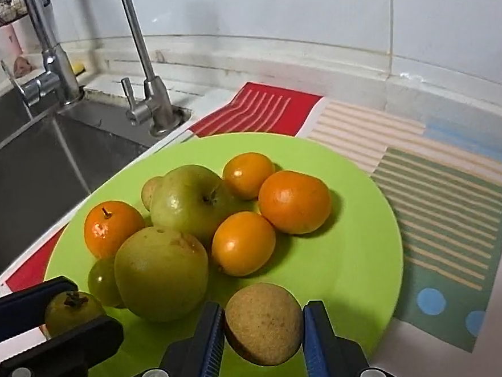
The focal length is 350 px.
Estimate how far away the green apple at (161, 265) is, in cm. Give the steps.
Physical size: about 4.7 cm
Edges: (153, 321), (167, 228)
Apparent size = sqrt((167 - 153)^2 + (321 - 228)^2) = 94 px
Distance from the camera = focal length * physical size / apparent size = 350 * 4.7 / 94 = 17.5 cm
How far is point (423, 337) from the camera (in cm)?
16.1
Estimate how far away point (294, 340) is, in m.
0.111
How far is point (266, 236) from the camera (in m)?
0.189
